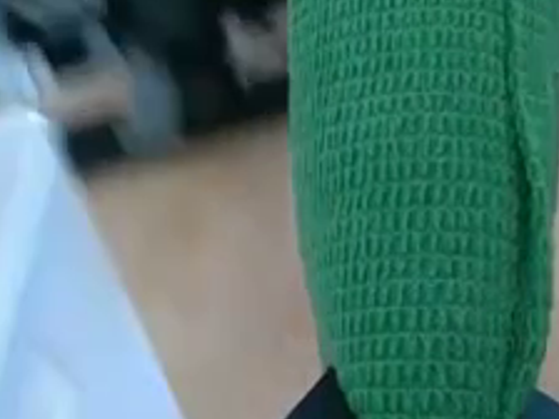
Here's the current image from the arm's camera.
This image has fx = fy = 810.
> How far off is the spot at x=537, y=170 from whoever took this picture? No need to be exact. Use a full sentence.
The z-distance from the camera to the spot at x=537, y=170 is 9 cm.
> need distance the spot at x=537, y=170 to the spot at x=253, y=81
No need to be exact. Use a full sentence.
Taking depth into account, the spot at x=537, y=170 and the spot at x=253, y=81 are 59 cm apart.
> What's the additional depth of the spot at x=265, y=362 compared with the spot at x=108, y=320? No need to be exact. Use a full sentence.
From the viewpoint, the spot at x=265, y=362 is farther than the spot at x=108, y=320 by approximately 14 cm.
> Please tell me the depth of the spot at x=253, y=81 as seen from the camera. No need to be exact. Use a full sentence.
The distance from the camera to the spot at x=253, y=81 is 67 cm.
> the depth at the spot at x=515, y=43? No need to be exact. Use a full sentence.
The spot at x=515, y=43 has a depth from the camera of 9 cm.
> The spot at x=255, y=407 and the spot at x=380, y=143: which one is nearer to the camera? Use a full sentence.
The nearer to the camera, of the spot at x=255, y=407 and the spot at x=380, y=143, is the spot at x=380, y=143.
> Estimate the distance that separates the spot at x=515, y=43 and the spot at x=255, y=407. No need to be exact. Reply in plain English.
Straight-line distance, the spot at x=515, y=43 to the spot at x=255, y=407: 41 cm.
